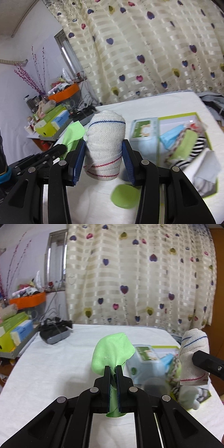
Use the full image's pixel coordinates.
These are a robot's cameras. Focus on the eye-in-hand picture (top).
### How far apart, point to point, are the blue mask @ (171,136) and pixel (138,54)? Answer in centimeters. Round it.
About 59 cm.

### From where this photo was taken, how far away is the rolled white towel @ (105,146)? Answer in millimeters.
About 108 mm.

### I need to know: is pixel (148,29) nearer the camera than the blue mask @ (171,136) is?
Nope.

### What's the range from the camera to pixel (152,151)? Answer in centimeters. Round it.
About 23 cm.

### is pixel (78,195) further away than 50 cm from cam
Nope.

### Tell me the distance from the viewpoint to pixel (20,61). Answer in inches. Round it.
About 33 in.

